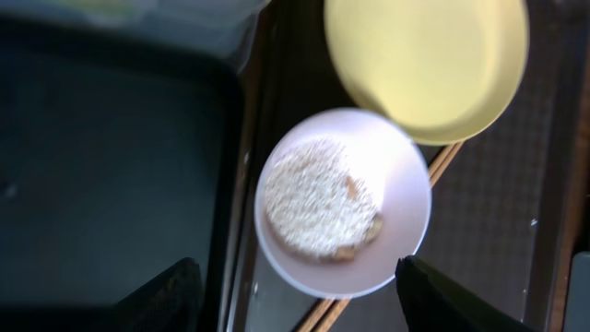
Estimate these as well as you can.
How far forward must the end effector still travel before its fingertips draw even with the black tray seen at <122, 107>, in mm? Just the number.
124
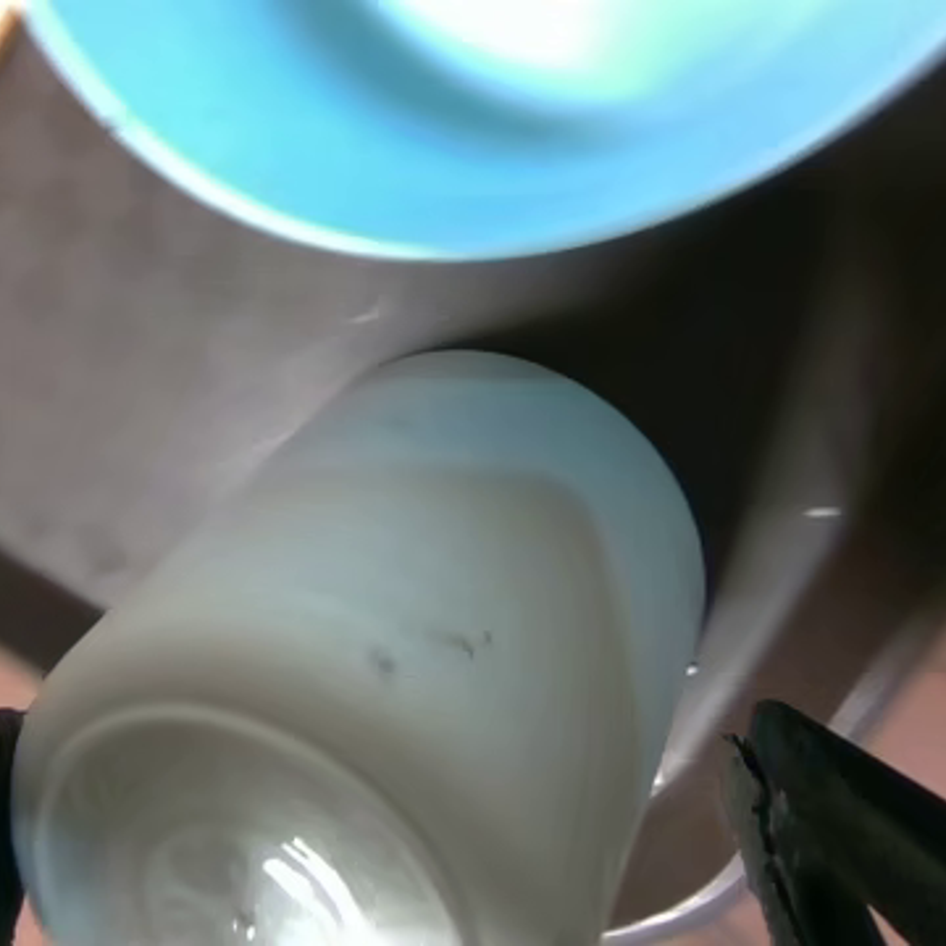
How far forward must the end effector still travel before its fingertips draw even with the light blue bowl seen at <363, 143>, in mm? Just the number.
55
